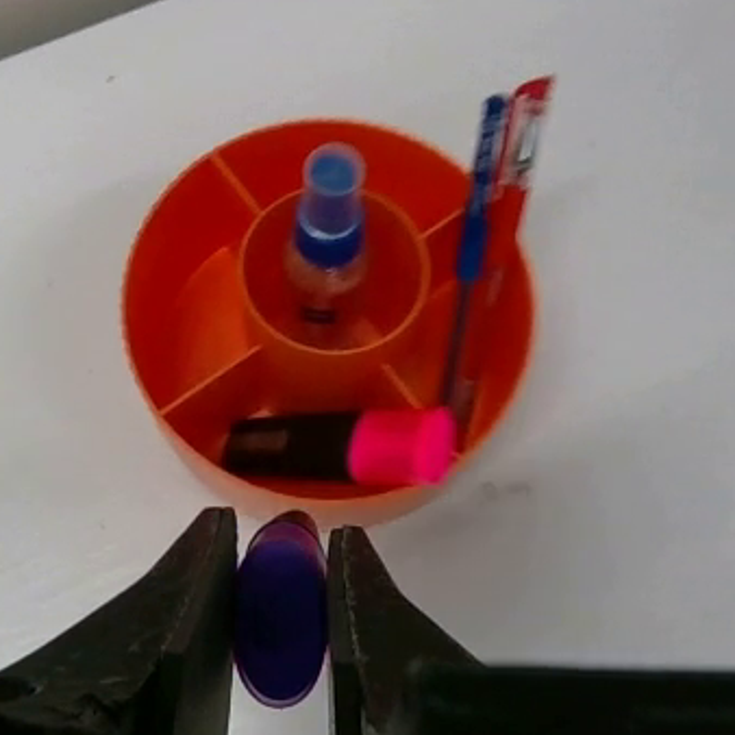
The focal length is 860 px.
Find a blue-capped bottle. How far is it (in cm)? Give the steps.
Position in the image: (325, 262)
Edges: (290, 245), (364, 245)
Size in the image = 364 - 290 = 74 px
Physical size ≈ 2.4 cm
Depth = focal length × physical size / size in the image = 860 × 2.4 / 74 = 27.9 cm
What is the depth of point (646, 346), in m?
0.407
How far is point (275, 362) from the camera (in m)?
0.294
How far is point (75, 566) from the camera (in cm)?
37.0
